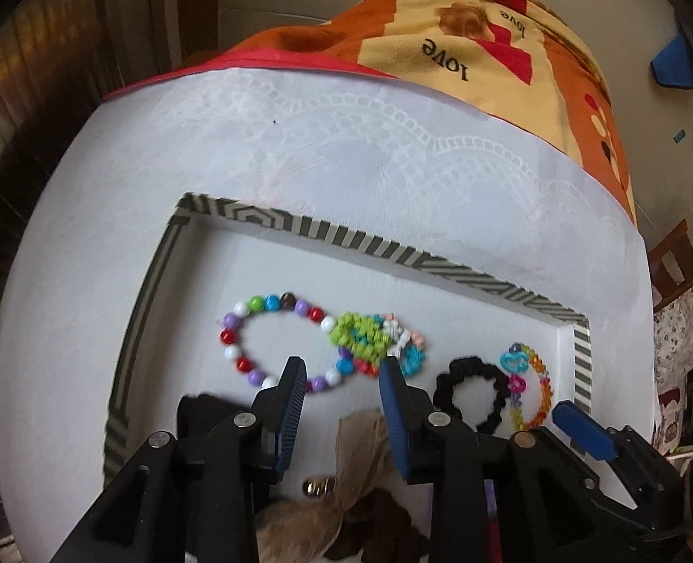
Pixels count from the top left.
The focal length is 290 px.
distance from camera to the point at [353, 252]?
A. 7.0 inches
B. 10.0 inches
A
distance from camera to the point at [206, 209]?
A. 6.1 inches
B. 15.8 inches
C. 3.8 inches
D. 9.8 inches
A
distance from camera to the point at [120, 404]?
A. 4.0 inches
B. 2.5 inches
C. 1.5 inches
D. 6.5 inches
A
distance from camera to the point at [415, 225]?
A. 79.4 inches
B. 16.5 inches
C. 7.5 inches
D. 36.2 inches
C
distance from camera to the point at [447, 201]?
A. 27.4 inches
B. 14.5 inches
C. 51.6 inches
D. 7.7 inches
D
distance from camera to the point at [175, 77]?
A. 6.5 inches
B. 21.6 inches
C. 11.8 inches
A
